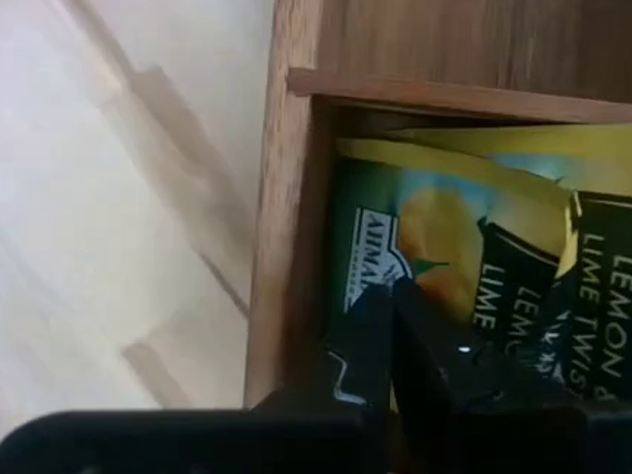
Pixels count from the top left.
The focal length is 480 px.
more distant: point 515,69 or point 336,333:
point 515,69
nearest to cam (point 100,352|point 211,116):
point 211,116
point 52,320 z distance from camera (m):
0.164
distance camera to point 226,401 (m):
0.157
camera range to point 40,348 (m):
0.167
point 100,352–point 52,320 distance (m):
0.019
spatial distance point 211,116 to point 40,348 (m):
0.099
